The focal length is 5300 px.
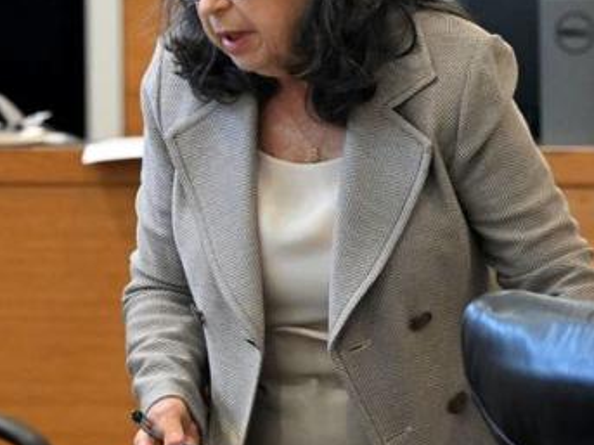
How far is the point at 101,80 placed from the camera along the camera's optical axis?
12336 mm

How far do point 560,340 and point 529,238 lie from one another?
150 centimetres

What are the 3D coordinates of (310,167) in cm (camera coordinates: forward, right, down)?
(604, 2, -6)

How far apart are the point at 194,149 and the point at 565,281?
0.52m

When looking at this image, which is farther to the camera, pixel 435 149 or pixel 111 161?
pixel 111 161

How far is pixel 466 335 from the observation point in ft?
14.9

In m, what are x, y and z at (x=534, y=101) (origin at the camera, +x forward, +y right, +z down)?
(9.49, 0.42, -0.22)

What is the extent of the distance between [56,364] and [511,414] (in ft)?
15.9

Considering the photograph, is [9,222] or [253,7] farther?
[9,222]

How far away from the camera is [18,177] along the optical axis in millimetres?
9200

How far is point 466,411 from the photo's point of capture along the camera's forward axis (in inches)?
236

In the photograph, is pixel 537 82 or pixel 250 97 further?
pixel 537 82

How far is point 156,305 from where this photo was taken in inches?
246

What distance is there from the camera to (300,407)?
19.5 feet

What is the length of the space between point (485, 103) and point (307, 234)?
251 millimetres

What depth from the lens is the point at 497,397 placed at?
4.43m

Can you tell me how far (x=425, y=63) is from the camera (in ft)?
19.6

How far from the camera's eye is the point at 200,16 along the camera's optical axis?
19.5ft

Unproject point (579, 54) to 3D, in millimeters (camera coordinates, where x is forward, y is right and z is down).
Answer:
(9279, 493, -294)

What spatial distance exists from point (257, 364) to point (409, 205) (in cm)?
25

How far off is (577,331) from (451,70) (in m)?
1.62
